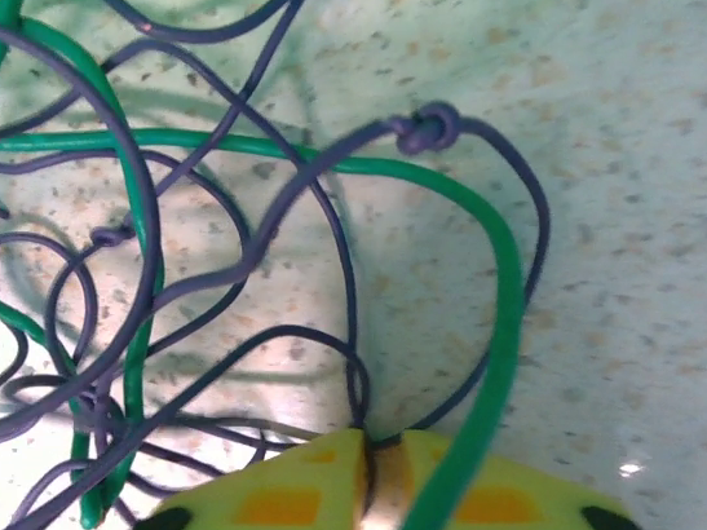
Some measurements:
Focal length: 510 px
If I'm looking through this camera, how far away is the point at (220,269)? Roughly 9 centimetres from the viewpoint.
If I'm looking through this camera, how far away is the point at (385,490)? Roughly 10 centimetres from the viewpoint.
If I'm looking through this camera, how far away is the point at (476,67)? Roughly 8 centimetres from the viewpoint.
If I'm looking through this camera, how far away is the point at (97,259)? Roughly 10 centimetres from the viewpoint.
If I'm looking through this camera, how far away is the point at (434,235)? Roughly 9 centimetres from the viewpoint.
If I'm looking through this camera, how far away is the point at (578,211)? Roughly 8 centimetres from the viewpoint.
